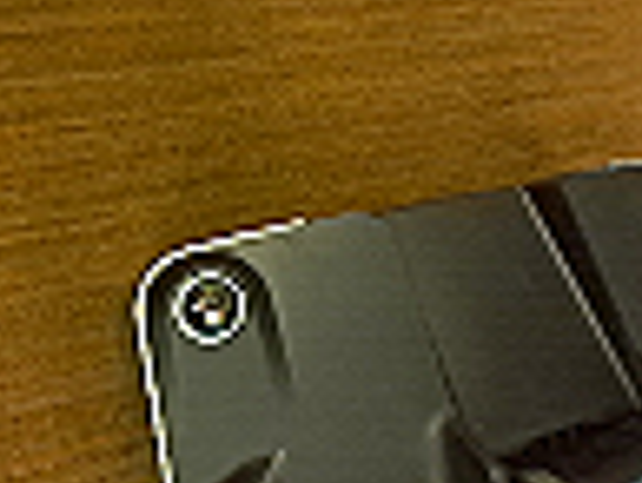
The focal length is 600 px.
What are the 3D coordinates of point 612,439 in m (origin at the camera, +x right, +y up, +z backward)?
(0.226, -0.154, -0.455)

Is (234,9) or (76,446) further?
(234,9)

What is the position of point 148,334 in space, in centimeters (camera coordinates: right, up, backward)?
(-12.8, -6.9, -46.2)

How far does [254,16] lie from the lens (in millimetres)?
875

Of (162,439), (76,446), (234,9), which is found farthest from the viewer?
(234,9)

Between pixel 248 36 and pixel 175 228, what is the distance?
0.301 metres

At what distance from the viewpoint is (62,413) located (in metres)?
0.719

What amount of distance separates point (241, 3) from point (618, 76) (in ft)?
2.001

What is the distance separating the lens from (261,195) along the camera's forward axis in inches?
32.18

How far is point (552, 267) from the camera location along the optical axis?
1.954 feet

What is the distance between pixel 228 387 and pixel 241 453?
49mm

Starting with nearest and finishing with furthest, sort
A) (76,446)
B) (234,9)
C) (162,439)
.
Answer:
(162,439) < (76,446) < (234,9)

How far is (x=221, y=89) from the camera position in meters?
0.848

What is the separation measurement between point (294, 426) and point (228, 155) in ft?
1.514

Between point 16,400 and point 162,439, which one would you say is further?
point 16,400

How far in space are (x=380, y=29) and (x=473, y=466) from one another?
66.2 cm

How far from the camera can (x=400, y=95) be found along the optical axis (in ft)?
2.883

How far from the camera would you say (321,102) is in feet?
2.827

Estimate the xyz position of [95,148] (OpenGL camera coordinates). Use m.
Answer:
(-0.290, 0.121, -0.800)

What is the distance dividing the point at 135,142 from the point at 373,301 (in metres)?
0.458

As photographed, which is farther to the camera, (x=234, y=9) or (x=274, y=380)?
(x=234, y=9)

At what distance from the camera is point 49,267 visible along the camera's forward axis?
2.476ft

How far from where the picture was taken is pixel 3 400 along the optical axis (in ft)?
2.334
